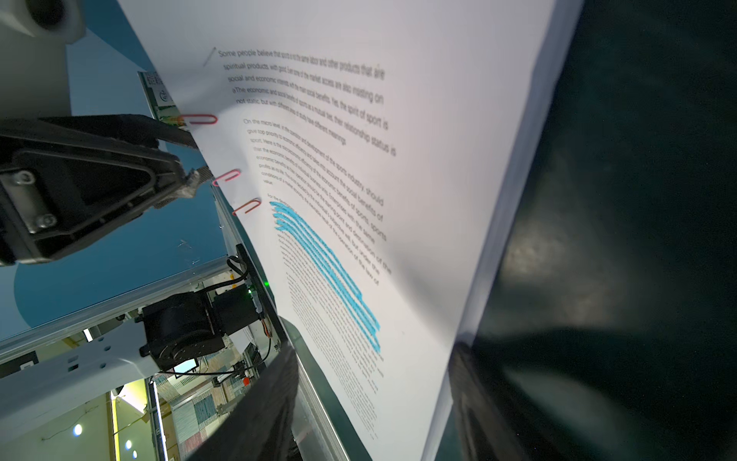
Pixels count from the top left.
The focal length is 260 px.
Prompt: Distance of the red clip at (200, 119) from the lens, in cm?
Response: It's roughly 16.0 cm from the lens.

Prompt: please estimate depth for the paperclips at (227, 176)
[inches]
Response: Roughly 7.2 in from the viewpoint.

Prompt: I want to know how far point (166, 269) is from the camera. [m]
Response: I'd say 0.690 m.

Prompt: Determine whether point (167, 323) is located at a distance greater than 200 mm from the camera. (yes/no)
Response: Yes.

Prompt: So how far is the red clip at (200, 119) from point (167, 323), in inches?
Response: 12.6 in or so.

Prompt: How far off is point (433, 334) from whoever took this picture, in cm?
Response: Point (433, 334) sits about 9.8 cm away.

